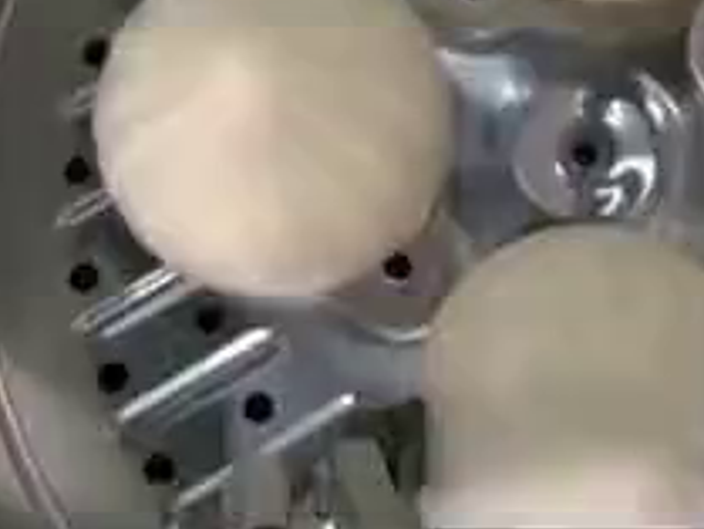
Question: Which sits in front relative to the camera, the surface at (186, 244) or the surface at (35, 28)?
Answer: the surface at (186, 244)

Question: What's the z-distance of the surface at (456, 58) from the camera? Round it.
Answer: 0.27 meters

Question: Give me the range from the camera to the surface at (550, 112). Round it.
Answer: 0.26 meters

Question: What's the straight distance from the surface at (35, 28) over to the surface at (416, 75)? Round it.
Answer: 0.10 meters

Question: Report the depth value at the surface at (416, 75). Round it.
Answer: 0.23 meters

